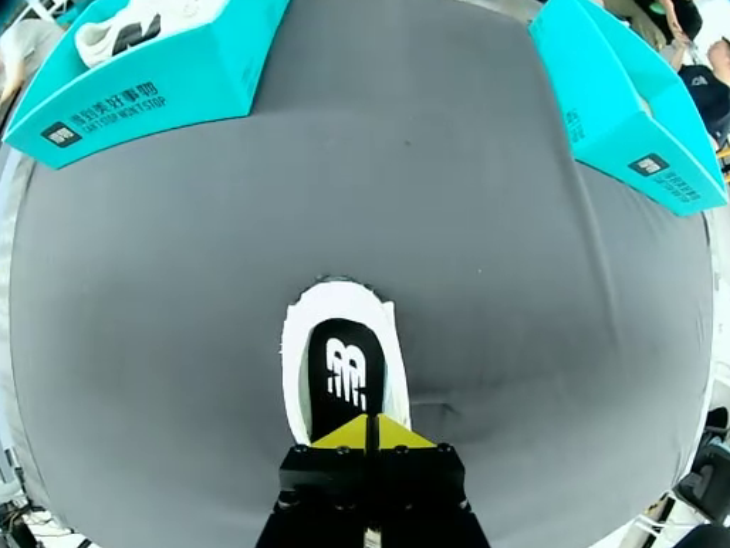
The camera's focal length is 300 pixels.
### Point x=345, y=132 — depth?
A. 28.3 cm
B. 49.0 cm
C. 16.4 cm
A

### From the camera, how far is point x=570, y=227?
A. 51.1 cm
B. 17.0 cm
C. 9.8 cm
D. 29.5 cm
D

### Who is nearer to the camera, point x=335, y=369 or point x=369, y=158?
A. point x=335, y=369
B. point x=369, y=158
A

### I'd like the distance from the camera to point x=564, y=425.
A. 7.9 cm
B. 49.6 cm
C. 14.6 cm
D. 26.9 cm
D

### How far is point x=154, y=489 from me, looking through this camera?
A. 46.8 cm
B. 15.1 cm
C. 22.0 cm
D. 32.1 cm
C

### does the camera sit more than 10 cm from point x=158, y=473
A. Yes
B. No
A

